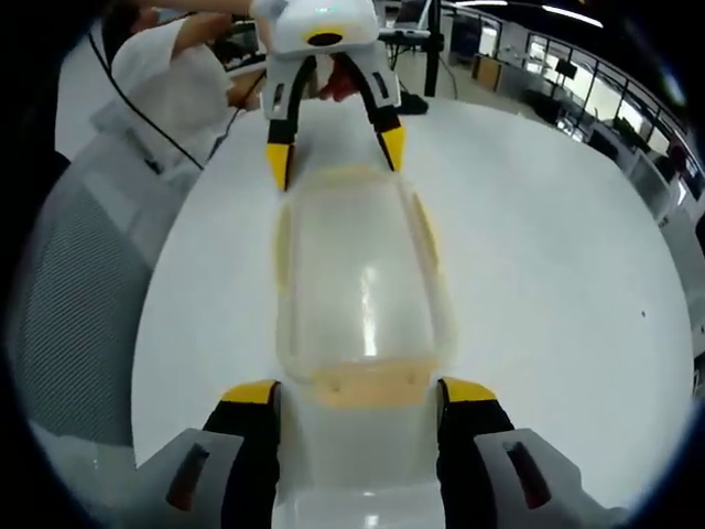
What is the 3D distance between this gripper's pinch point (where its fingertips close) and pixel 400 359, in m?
0.02

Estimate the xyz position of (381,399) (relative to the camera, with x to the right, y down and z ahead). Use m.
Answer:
(0.015, 0.075, 0.122)

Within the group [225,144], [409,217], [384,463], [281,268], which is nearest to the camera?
[384,463]

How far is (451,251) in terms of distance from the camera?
0.17 meters

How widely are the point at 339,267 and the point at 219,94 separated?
2.498 ft

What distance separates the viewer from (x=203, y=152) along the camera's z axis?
0.46 meters

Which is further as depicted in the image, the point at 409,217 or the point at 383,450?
the point at 409,217

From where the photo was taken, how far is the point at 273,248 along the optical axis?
7.04 inches

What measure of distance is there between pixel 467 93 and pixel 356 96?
331.7 centimetres

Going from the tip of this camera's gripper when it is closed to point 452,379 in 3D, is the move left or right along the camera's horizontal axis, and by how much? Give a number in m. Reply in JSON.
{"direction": "right", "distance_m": 0.036}

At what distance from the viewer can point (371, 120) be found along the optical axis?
0.571 feet

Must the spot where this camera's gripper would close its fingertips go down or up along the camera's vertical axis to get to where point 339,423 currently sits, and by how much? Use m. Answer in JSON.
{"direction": "down", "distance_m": 0.034}

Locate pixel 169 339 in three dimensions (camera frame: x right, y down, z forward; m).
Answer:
(-0.154, 0.057, 0.140)

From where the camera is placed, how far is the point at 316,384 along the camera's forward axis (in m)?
0.13

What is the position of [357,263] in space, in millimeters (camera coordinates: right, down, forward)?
(1, -5, 169)

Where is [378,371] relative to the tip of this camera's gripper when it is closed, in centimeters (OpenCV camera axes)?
(0.2, 0.5, 0.3)

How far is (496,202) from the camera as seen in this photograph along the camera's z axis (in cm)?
20.1

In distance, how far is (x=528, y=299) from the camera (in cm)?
14.8

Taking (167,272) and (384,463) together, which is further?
(167,272)

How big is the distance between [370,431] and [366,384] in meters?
0.03

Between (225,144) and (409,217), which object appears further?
(225,144)

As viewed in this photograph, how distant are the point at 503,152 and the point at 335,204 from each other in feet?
0.87

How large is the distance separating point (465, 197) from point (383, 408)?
0.20m

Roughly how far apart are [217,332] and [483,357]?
18.6 centimetres

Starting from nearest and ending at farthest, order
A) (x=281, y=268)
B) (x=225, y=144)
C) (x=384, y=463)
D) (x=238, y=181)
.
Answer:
1. (x=384, y=463)
2. (x=281, y=268)
3. (x=238, y=181)
4. (x=225, y=144)

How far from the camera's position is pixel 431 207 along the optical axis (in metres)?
0.20

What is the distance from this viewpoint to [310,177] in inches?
8.76
